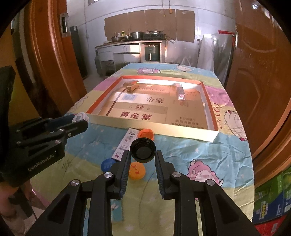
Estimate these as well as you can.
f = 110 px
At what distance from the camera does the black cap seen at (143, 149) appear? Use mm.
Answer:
126
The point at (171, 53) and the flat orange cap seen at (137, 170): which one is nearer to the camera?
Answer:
flat orange cap seen at (137, 170)
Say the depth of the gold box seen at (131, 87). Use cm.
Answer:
34.7
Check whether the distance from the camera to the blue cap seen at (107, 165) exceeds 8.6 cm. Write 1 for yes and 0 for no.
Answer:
1
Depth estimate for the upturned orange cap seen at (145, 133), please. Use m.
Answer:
0.221
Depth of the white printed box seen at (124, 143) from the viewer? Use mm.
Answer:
208
